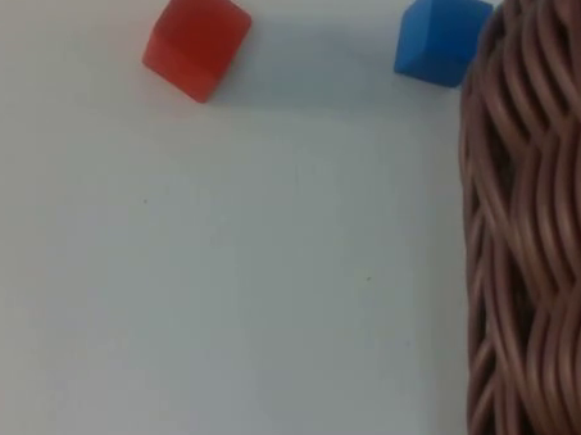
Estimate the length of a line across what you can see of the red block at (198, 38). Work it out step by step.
Real size ~ 3.0 cm
Opposite edges: (161, 15), (232, 61)
Size in the image = sqrt((232 - 161)**2 + (61 - 15)**2) = 85 px
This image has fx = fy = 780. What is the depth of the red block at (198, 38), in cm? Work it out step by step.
Depth = focal length * real size / size in the image = 780 * 3.0 / 85 = 27.5 cm
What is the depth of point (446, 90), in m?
0.358
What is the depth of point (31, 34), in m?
0.300
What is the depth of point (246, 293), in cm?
31.3
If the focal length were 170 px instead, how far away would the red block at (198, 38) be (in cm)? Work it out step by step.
Depth = focal length * real size / size in the image = 170 * 3.0 / 85 = 6.0 cm
